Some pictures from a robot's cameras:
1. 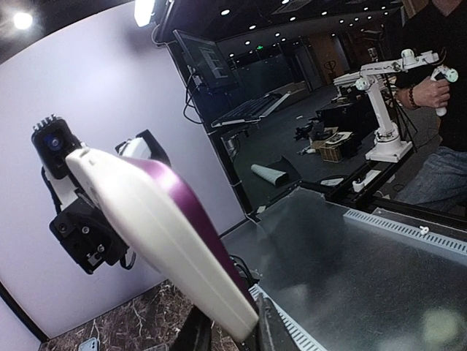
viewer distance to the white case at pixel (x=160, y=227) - 5.6 centimeters
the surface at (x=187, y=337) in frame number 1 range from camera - 6.4 centimeters
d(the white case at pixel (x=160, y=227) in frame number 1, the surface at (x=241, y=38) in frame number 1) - 544.6 centimeters
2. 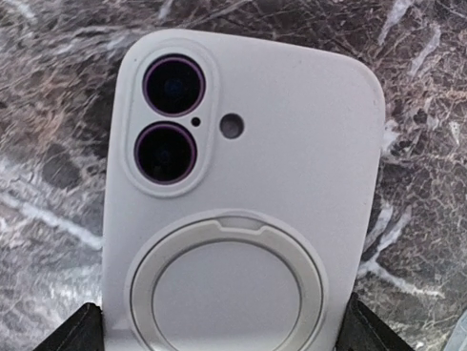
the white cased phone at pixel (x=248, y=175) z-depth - 8.0 centimeters
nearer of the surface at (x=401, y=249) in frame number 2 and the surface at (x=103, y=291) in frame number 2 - The surface at (x=103, y=291) in frame number 2
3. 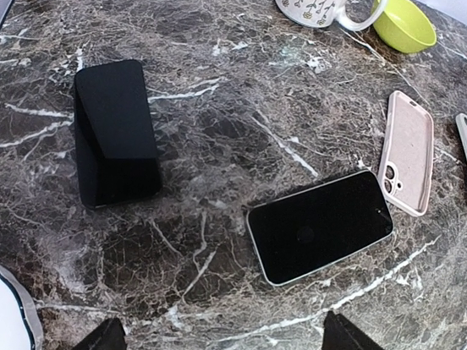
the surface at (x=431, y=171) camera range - 29.3 centimeters
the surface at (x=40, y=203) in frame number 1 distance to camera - 66.9 centimeters
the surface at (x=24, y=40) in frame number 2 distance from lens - 9.5 centimeters
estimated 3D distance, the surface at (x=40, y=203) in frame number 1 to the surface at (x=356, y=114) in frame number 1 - 354.3 centimeters
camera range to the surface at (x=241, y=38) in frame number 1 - 466.9 centimeters
